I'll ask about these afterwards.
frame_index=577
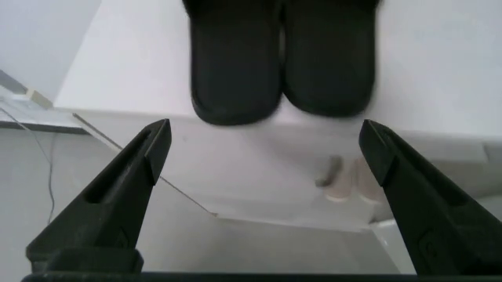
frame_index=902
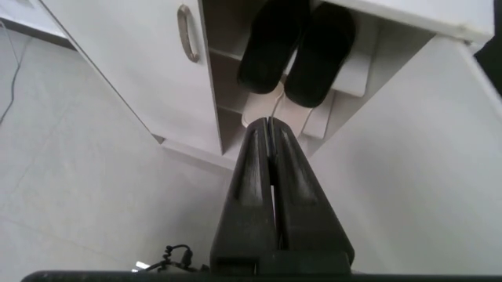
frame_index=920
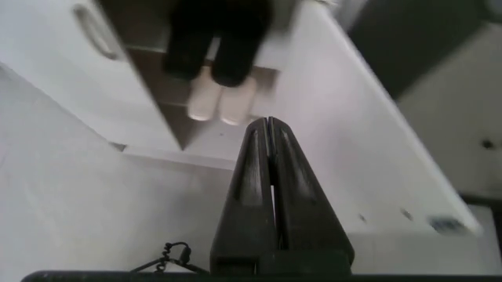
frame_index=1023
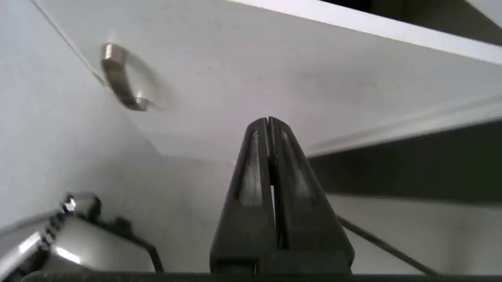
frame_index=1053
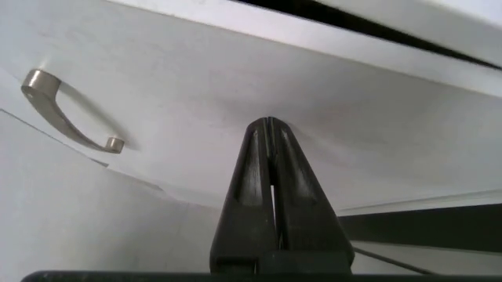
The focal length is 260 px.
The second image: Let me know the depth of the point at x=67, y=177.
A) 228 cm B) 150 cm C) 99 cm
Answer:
C) 99 cm
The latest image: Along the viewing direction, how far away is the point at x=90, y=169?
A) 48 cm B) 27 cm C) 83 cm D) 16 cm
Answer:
C) 83 cm
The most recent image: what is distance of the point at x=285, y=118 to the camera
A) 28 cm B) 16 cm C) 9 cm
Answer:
B) 16 cm
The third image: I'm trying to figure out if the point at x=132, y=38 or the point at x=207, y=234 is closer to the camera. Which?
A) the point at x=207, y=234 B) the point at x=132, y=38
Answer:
B) the point at x=132, y=38
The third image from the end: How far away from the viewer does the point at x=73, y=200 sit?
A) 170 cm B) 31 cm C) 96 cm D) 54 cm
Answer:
C) 96 cm
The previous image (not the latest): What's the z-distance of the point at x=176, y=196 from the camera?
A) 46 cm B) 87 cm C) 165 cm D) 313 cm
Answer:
B) 87 cm
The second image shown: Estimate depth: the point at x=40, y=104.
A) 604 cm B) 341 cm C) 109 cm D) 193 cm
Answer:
C) 109 cm
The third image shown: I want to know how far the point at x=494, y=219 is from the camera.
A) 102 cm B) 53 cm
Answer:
A) 102 cm
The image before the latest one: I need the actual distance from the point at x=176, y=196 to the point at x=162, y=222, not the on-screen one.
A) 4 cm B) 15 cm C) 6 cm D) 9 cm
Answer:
D) 9 cm
